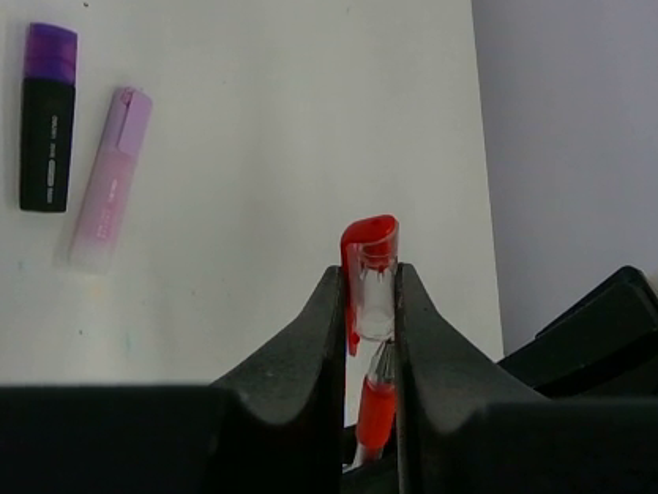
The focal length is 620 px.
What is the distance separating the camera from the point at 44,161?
0.344m

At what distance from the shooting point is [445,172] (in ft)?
2.367

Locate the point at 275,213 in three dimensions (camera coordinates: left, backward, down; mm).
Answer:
(42, -496, -27)

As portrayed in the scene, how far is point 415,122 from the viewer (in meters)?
0.673

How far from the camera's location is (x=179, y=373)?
41.8 centimetres

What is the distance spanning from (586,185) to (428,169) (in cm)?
25.1

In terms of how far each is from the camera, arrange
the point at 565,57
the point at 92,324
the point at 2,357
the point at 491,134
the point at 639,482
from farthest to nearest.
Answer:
the point at 491,134 → the point at 565,57 → the point at 92,324 → the point at 2,357 → the point at 639,482

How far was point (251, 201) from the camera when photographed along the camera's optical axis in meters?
0.477

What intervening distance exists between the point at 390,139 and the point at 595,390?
464 millimetres

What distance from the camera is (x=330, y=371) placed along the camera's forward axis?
0.097 metres

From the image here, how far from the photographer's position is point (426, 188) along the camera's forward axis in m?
0.682

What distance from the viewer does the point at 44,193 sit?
1.131ft

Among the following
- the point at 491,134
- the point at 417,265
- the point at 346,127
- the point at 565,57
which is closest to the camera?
the point at 346,127

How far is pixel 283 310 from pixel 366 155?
18.6cm

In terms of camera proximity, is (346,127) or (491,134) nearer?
(346,127)

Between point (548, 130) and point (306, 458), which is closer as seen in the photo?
point (306, 458)

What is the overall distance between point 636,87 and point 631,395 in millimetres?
678

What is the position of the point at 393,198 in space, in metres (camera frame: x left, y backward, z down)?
(-0.067, -0.631, -0.051)

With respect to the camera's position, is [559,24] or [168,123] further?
[559,24]

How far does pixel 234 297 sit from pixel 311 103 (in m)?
0.188

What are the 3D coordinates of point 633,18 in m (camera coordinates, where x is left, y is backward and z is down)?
(-0.390, -0.743, -0.293)

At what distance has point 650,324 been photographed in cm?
19.5

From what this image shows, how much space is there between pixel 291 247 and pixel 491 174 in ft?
1.533
